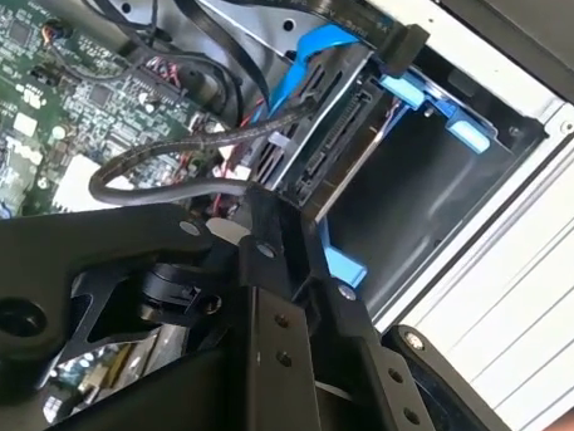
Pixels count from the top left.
point [281, 189] observed depth (m) = 0.21
point [559, 52] z-depth (m) = 0.17
point [42, 162] to point [281, 282] straight line (m) = 0.29
point [400, 179] depth beyond point [433, 414] (m) = 0.17
point [281, 282] depth (from camera) (m) = 0.11
